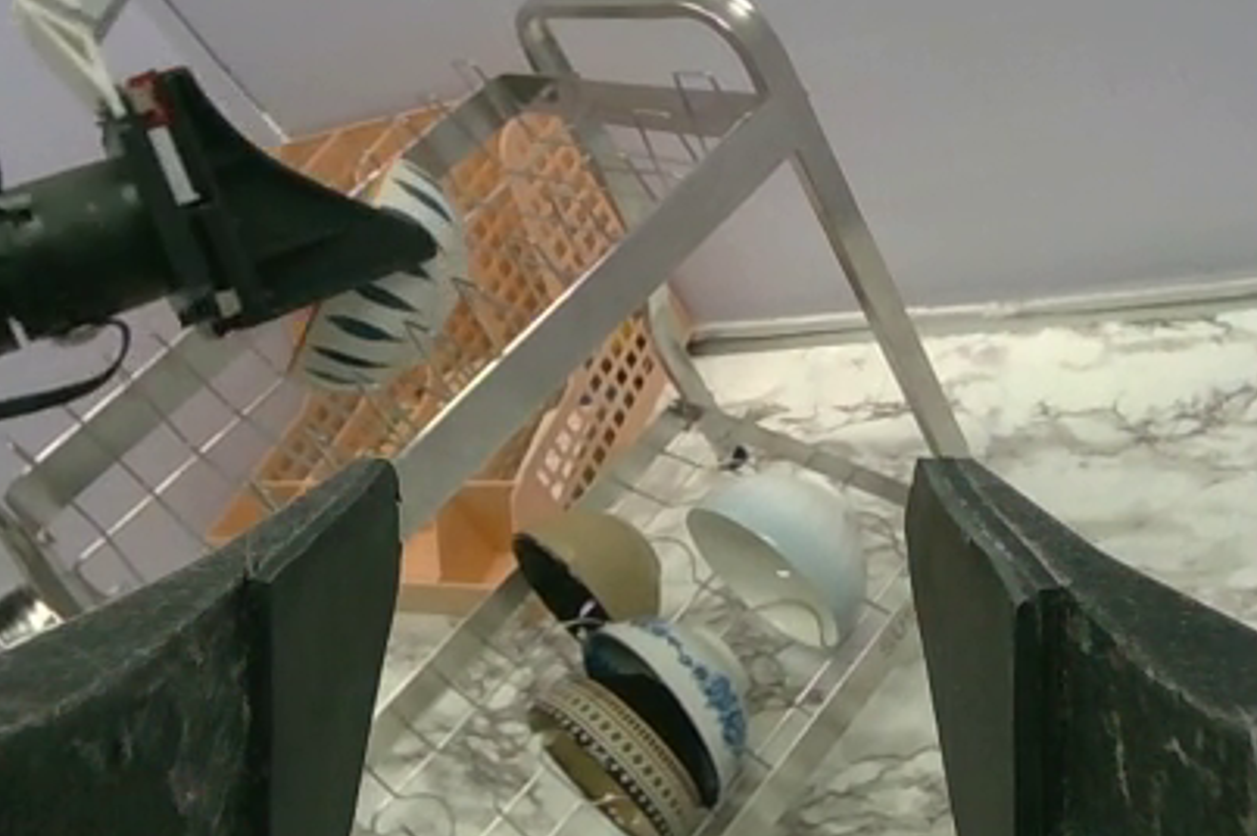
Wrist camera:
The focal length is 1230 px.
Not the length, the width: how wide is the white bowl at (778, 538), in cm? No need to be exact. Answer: 10 cm.
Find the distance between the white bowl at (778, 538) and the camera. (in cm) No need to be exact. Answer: 69 cm.
